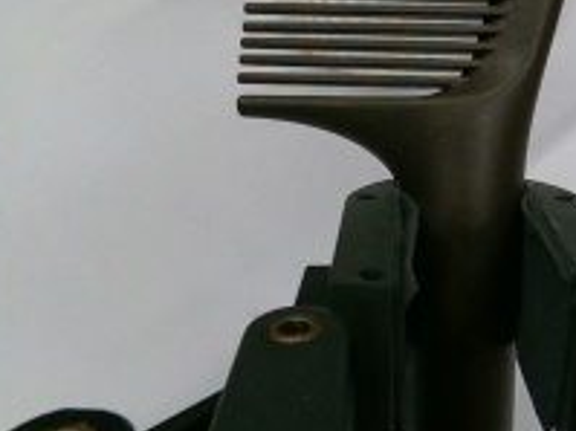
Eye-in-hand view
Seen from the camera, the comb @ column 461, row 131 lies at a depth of 9.3 centimetres.
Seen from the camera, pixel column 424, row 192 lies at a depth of 9.6 centimetres.
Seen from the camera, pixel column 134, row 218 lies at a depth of 23.2 centimetres.
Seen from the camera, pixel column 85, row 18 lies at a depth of 29.8 centimetres.
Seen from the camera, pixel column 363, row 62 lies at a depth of 10.0 centimetres.
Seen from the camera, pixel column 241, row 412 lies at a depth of 6.2 centimetres.
